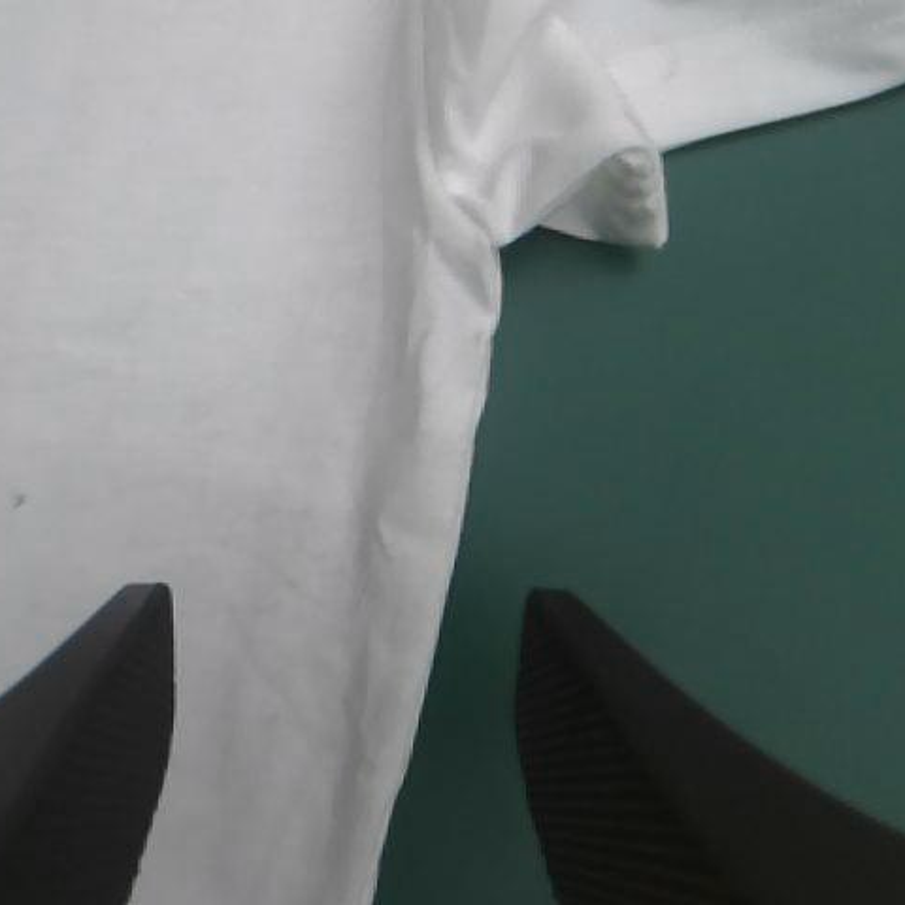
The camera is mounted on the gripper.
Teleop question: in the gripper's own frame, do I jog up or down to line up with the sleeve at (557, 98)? up
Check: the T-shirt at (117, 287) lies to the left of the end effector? yes
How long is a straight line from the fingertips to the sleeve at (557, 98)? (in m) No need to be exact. 0.15 m
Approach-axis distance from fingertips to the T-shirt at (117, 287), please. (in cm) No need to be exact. 11 cm
